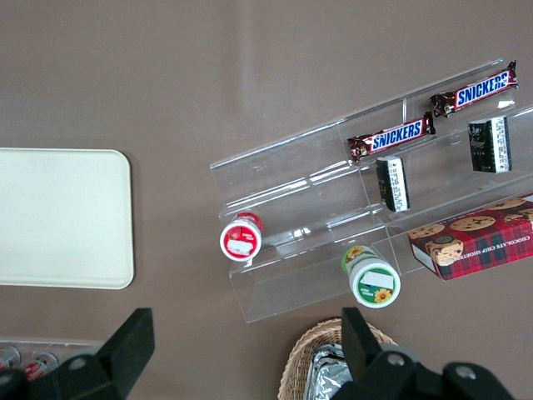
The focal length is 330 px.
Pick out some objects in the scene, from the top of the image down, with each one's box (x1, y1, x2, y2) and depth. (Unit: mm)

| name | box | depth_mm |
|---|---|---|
| clear plastic organizer | [211, 60, 533, 322] | 564 |
| chocolate bar | [347, 112, 436, 162] | 483 |
| chocolate bar | [376, 156, 410, 212] | 427 |
| wicker basket | [278, 318, 396, 400] | 574 |

